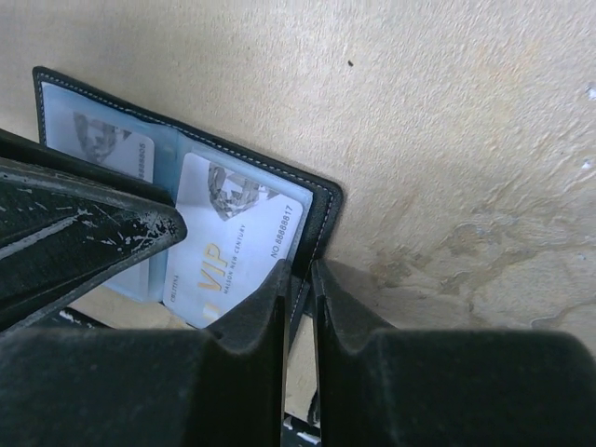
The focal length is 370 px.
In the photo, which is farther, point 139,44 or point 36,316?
point 139,44

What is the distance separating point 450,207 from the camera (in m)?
0.12

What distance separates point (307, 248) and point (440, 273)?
0.05 metres

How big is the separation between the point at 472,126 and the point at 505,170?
0.057ft

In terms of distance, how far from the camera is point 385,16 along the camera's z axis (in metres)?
0.11

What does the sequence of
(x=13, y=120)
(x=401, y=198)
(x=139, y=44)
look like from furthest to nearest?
(x=13, y=120) > (x=139, y=44) > (x=401, y=198)

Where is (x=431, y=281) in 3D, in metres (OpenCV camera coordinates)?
(0.048, 0.020, 0.136)

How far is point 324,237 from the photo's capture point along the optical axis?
0.469 ft

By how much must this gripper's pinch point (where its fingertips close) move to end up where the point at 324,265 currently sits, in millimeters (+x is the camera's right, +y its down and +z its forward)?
(9, -2, -15)

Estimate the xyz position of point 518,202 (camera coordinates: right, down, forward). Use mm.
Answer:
(68, -8, 115)

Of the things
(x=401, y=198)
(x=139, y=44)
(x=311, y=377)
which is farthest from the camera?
(x=311, y=377)

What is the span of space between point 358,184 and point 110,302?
17.9cm

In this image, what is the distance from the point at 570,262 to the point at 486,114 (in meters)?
0.05

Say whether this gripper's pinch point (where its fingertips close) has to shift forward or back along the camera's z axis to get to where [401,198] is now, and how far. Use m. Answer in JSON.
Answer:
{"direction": "back", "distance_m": 0.020}

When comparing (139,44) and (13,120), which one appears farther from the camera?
(13,120)

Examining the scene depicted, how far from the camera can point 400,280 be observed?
141mm

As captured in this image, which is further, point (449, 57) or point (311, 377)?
point (311, 377)

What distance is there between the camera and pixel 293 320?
164mm

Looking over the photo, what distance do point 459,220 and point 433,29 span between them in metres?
0.06

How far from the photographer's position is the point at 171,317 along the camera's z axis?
0.678 ft

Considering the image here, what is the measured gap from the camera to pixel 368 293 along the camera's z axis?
0.489ft

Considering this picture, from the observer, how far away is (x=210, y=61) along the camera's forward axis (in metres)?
0.14

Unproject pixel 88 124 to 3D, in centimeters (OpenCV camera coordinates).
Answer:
(-9.6, -4.6, 16.1)

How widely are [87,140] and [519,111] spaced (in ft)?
0.56

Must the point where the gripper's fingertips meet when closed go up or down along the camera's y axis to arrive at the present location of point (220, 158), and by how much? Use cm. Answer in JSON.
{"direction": "up", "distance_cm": 4.4}

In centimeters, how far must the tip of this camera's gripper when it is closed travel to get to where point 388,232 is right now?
3.8

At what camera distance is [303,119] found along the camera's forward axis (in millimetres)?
133
